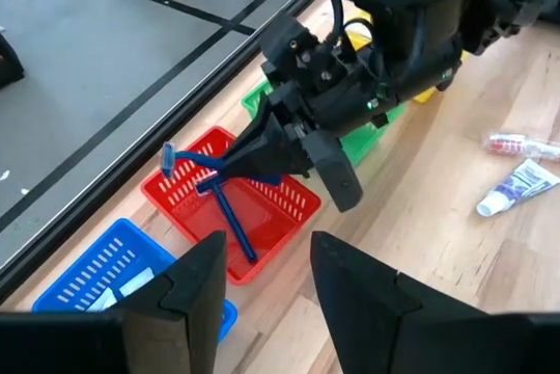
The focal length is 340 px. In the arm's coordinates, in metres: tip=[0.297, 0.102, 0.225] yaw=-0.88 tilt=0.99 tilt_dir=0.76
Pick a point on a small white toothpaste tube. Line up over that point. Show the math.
Small white toothpaste tube: at (531, 180)
Where the gripper would land: (279, 366)
Gap right in the image ≈ 0.273 m
Gap up in the image ≈ 0.164 m
Image right, in the arm's axes = (cos(yaw), sin(yaw)) = (cos(-0.88), sin(-0.88)) = (0.637, -0.771)
Image up, in the arm's axes = (-sin(yaw), cos(yaw)) = (0.771, 0.637)
Move = gap right × image right + gap up × image up = 0.273 × (0.637, -0.771) + 0.164 × (0.771, 0.637) = (0.300, -0.106) m
New position = tip + move = (0.297, 0.102) + (0.300, -0.106) = (0.597, -0.004) m
Length of the move = √(0.300² + (-0.106)²) = 0.318 m
Already lined up (within 0.02 m)? 0.318 ≥ 0.02, so no
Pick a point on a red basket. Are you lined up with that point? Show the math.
Red basket: at (273, 209)
Where the gripper would land: (279, 366)
Gap right in the image ≈ 0.004 m
Gap up in the image ≈ 0.155 m
Image right, in the arm's axes = (cos(yaw), sin(yaw)) = (cos(-0.88), sin(-0.88)) = (0.637, -0.771)
Image up, in the arm's axes = (-sin(yaw), cos(yaw)) = (0.771, 0.637)
Move = gap right × image right + gap up × image up = 0.004 × (0.637, -0.771) + 0.155 × (0.771, 0.637) = (0.122, 0.096) m
New position = tip + move = (0.297, 0.102) + (0.122, 0.096) = (0.419, 0.198) m
Length of the move = √(0.122² + 0.096²) = 0.155 m
Lined up (within 0.02 m)? 0.155 ≥ 0.02, so no
